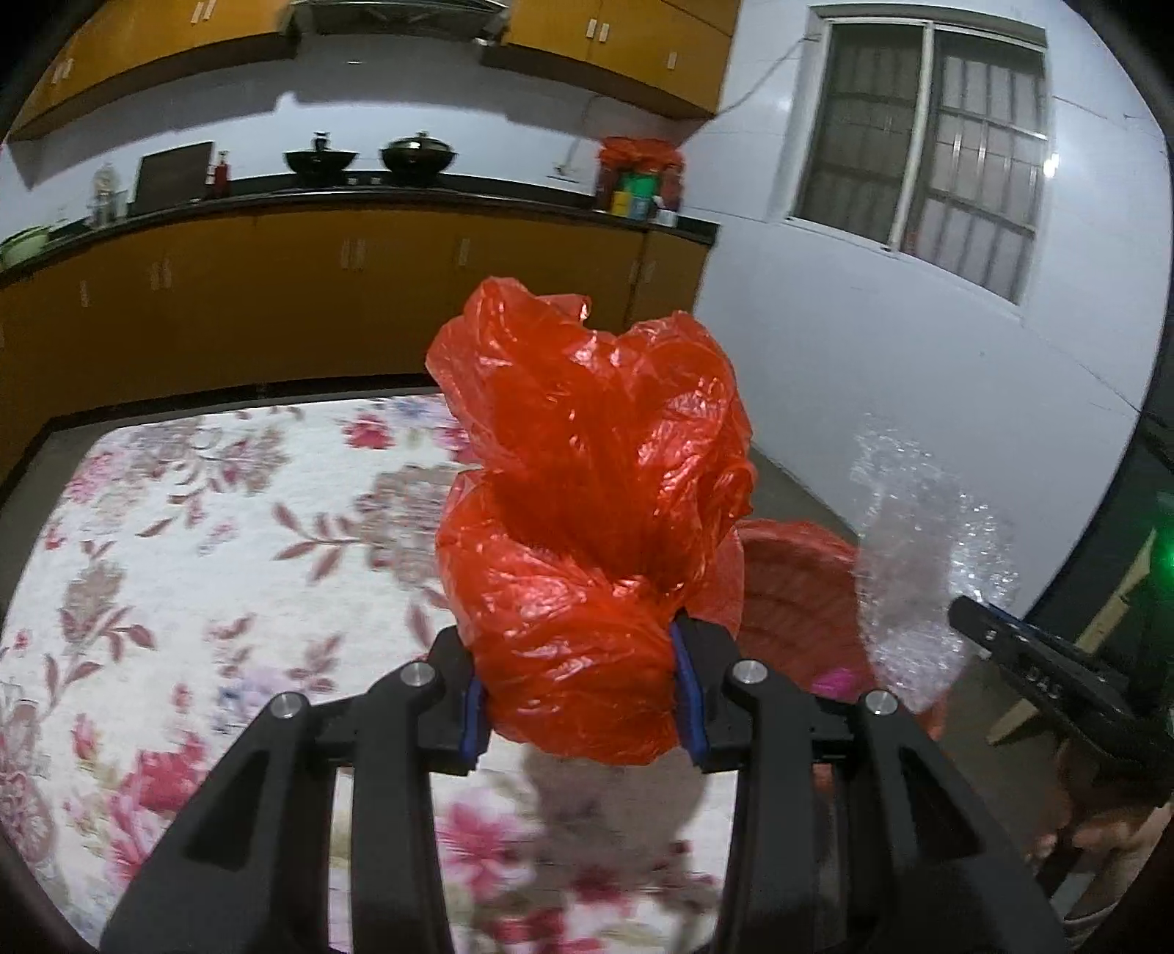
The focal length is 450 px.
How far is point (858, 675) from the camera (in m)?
0.390
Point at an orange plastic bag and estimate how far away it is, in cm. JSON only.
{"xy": [609, 492], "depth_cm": 9.7}
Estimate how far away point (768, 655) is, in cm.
48.6
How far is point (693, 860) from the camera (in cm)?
16.4
